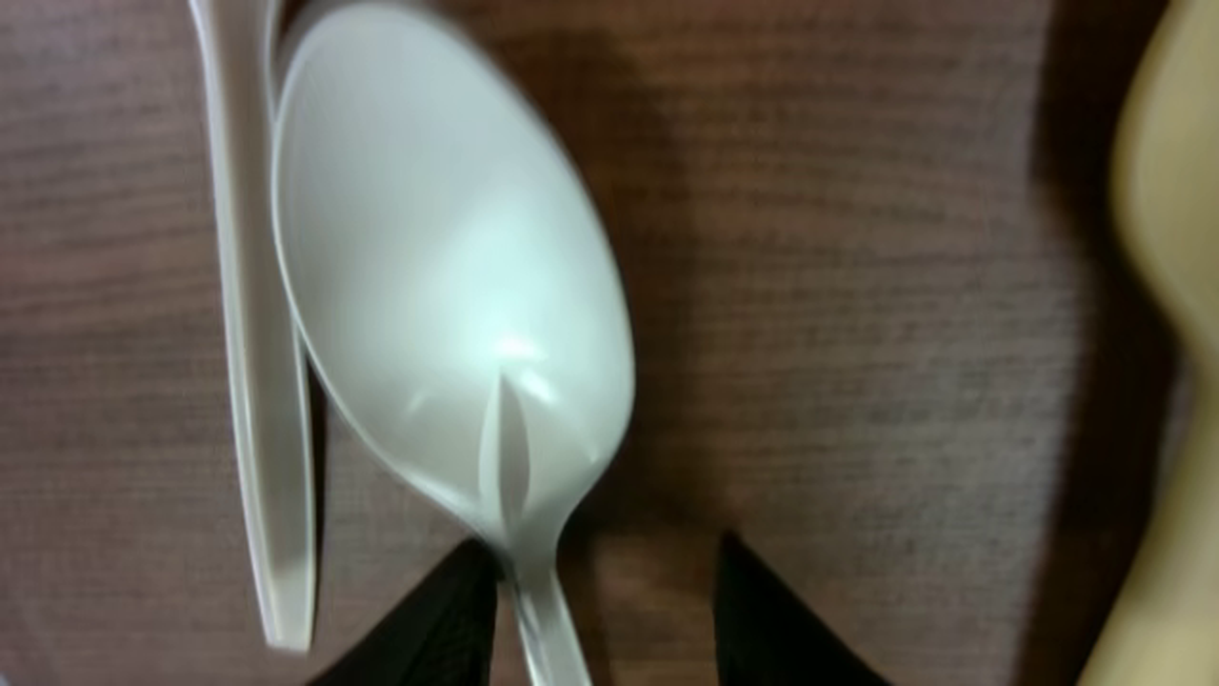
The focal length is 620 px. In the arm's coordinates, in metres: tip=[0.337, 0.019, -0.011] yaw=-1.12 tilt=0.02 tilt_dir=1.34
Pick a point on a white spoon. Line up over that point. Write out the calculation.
White spoon: pixel (450, 273)
Where the gripper would land: (602, 560)
Offset right in the picture: about -0.018 m
Offset up in the picture: about 0.047 m
Picture right, in the arm's axes = (cos(yaw), sin(yaw)) = (cos(-1.12), sin(-1.12)) = (0.436, -0.900)
Picture up, in the arm's axes = (-sin(yaw), cos(yaw)) = (0.900, 0.436)
Move = offset right * picture right + offset up * picture up = -0.018 * (0.436, -0.900) + 0.047 * (0.900, 0.436) = (0.034, 0.037) m
New position = tip + move = (0.337, 0.019) + (0.034, 0.037) = (0.371, 0.056) m
Length of the move = sqrt(0.034^2 + 0.037^2) = 0.050 m
Lined up before moving (within 0.02 m)? 0.050 >= 0.02, so no
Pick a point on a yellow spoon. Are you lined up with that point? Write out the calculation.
Yellow spoon: pixel (1157, 646)
Where the gripper would land: (602, 560)
Offset right in the picture: about 0.083 m
Offset up in the picture: about -0.009 m
Picture right, in the arm's axes = (cos(yaw), sin(yaw)) = (cos(-1.12), sin(-1.12)) = (0.436, -0.900)
Picture up, in the arm's axes = (-sin(yaw), cos(yaw)) = (0.900, 0.436)
Move = offset right * picture right + offset up * picture up = 0.083 * (0.436, -0.900) + (-0.009) * (0.900, 0.436) = (0.028, -0.079) m
New position = tip + move = (0.337, 0.019) + (0.028, -0.079) = (0.365, -0.060) m
Length of the move = sqrt(0.028^2 + (-0.079)^2) = 0.084 m
Lined up (within 0.02 m)? 0.084 >= 0.02, so no
